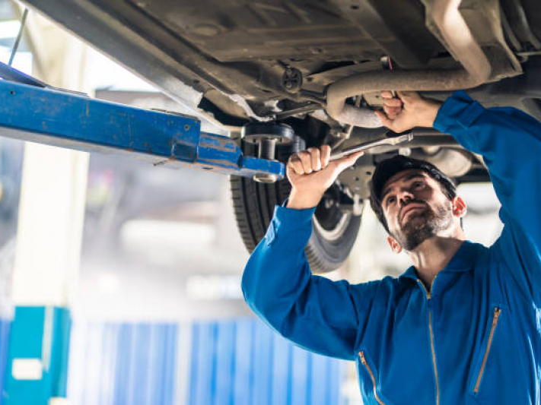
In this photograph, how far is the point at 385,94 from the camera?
66.6 inches

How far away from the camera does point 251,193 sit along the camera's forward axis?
237 centimetres

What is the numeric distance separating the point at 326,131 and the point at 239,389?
710cm

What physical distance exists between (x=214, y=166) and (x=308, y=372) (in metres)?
7.44

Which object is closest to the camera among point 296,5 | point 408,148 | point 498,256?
point 296,5

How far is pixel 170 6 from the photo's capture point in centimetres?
144

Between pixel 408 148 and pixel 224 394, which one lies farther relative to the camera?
pixel 224 394

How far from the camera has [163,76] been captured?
1.71 meters

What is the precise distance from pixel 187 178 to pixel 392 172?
956cm

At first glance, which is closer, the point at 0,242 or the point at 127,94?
the point at 127,94

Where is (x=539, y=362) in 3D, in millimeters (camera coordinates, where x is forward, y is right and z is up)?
(1614, 648, -386)

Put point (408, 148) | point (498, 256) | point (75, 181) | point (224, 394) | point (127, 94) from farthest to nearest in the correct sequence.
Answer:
1. point (224, 394)
2. point (127, 94)
3. point (75, 181)
4. point (408, 148)
5. point (498, 256)

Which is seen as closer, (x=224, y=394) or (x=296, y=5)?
(x=296, y=5)

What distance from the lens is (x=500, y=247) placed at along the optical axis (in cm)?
178

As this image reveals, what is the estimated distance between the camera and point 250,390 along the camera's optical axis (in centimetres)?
877

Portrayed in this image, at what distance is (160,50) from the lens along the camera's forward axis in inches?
63.7

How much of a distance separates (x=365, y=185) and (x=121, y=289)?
29.9ft

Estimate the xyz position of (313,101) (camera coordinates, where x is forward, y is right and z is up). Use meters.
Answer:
(1.89, 0.12, 0.28)

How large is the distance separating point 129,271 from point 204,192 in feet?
5.91

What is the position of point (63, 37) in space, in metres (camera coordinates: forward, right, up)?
(5.16, -1.59, 1.26)

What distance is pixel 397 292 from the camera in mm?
1990

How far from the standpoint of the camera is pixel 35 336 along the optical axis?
4.78 metres

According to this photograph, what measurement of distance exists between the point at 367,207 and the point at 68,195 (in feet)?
15.4
